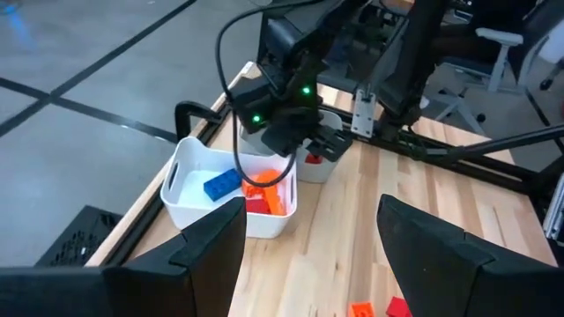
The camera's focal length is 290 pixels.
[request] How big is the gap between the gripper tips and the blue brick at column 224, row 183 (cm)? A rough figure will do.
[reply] 41 cm.
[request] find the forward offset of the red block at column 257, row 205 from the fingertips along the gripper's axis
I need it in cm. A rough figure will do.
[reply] 33 cm.
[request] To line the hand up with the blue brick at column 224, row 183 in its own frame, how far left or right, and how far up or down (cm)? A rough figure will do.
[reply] Left by 12 cm, then down by 15 cm.
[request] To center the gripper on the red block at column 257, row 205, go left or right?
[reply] Left.
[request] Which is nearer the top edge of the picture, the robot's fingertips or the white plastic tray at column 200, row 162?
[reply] The white plastic tray at column 200, row 162.
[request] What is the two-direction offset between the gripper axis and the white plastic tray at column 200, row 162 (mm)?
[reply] Left by 165 mm, then down by 125 mm.
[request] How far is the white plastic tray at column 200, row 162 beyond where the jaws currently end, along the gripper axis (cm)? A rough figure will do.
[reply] 39 cm.
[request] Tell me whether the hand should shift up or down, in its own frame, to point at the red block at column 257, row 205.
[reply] Down.
